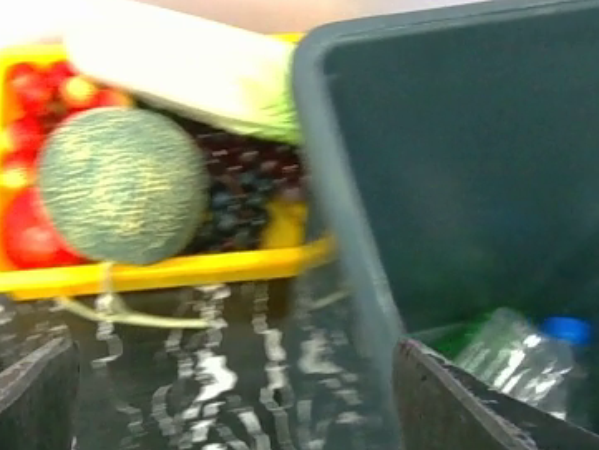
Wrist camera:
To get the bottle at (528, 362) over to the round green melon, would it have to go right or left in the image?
left
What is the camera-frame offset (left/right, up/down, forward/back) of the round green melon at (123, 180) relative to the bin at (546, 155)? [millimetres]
left by 246 mm, then down by 4 mm, then forward by 68 mm
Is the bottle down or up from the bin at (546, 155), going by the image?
down
